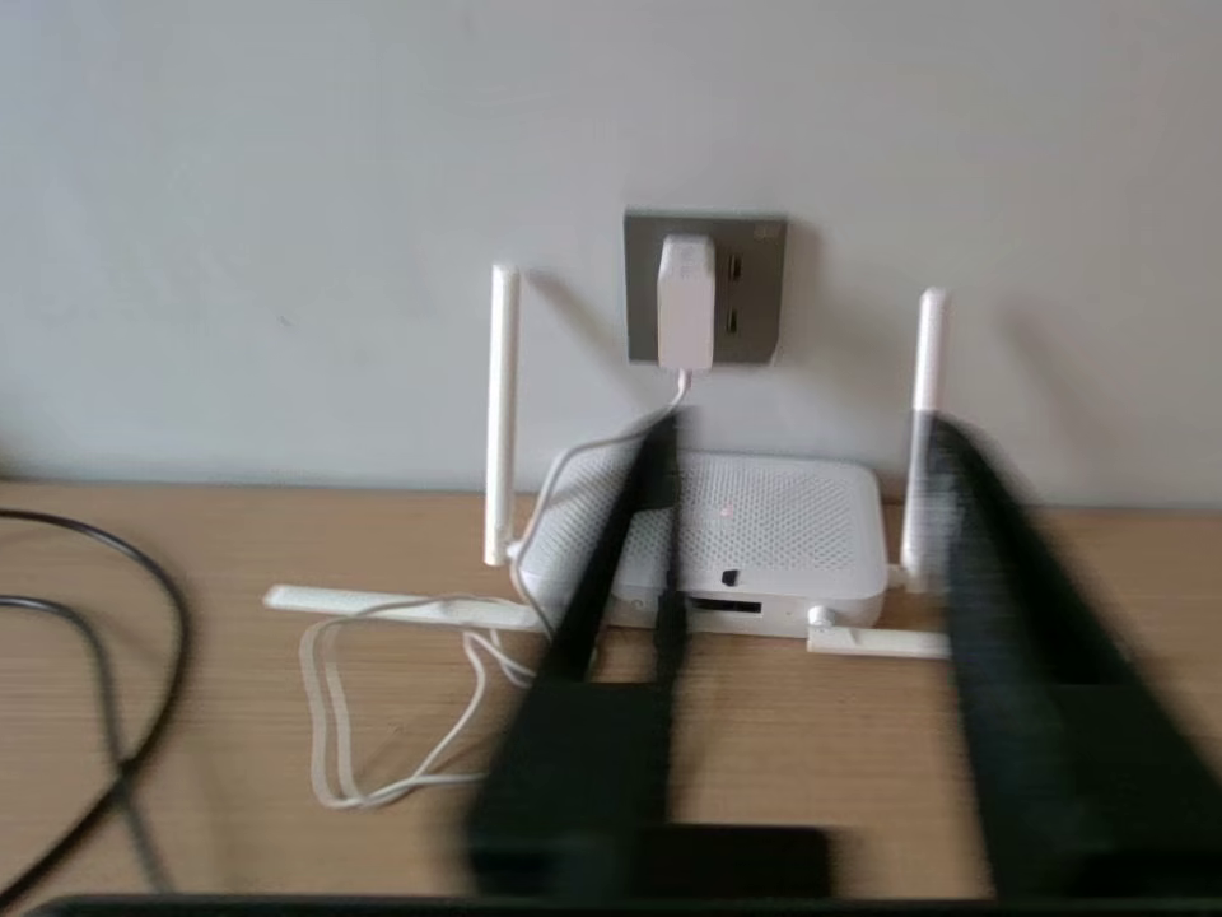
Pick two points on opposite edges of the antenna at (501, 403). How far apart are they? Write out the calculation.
True size ≈ 17.0 cm
Endpoints: (497, 566), (505, 265)
Size in pixels = √((505 − 497)² + (566 − 265)²) = 301 px
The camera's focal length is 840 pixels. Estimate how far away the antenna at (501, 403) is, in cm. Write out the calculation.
Depth = focal length × true size / size in pixels = 840 × 17.0 / 301 = 47.4 cm
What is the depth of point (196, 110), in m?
0.400
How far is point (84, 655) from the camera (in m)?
0.427
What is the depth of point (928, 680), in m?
0.432
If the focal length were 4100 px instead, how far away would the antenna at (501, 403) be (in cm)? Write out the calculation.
Depth = focal length × true size / size in pixels = 4100 × 17.0 / 301 = 231.6 cm
